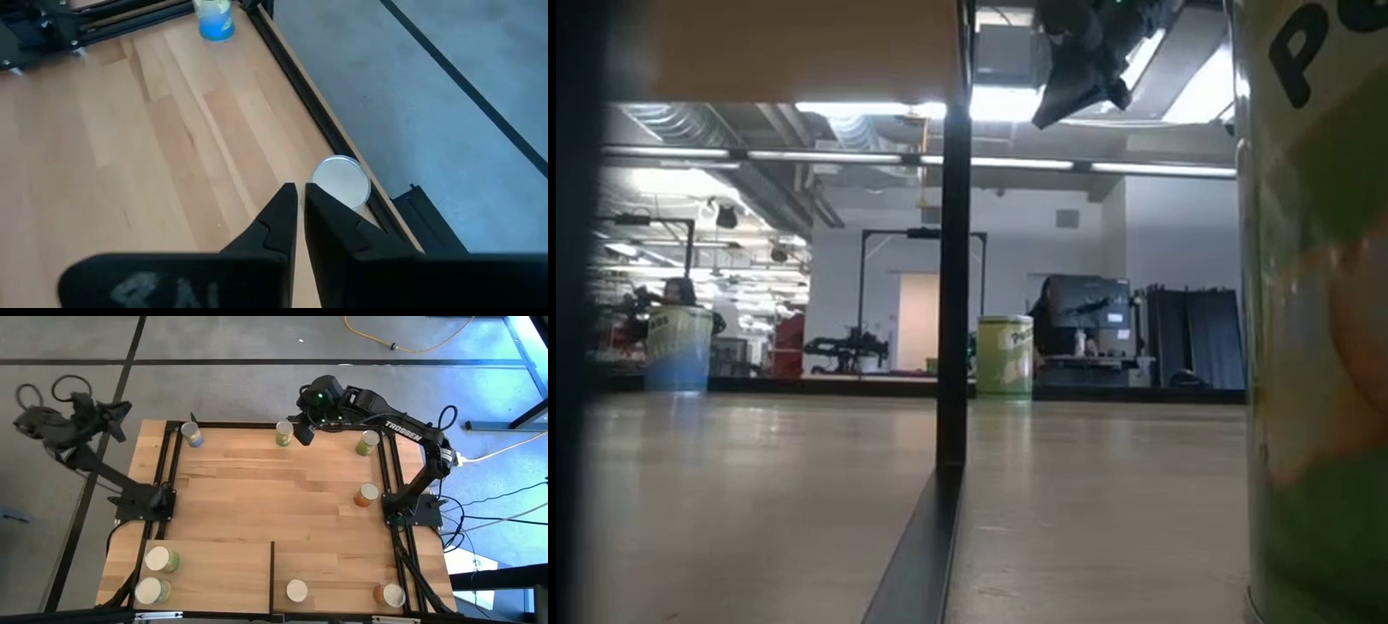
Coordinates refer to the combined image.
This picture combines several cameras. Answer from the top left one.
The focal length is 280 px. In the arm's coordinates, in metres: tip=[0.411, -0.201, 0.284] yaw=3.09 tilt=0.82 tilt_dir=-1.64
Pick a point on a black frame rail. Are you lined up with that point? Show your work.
Black frame rail: at (326, 134)
Going straight down, the gripper lands at: (277, 263)
Error right in the image ≈ 0.080 m
Error up in the image ≈ 0.190 m
Image right, in the arm's axes = (cos(yaw), sin(yaw)) = (cos(3.09), sin(3.09)) = (-0.999, 0.052)
Image up, in the arm's axes = (-sin(yaw), cos(yaw)) = (-0.052, -0.999)
Move = error right × image right + error up × image up = 0.080 × (-0.999, 0.052) + 0.190 × (-0.052, -0.999) = (-0.090, -0.186) m
Goal = tip + move = (0.411, -0.201) + (-0.090, -0.186) = (0.321, -0.387) m
Distance to move = √((-0.090)² + (-0.186)²) = 0.207 m
Lined up (within 0.02 m)? 0.207 ≥ 0.02, so no
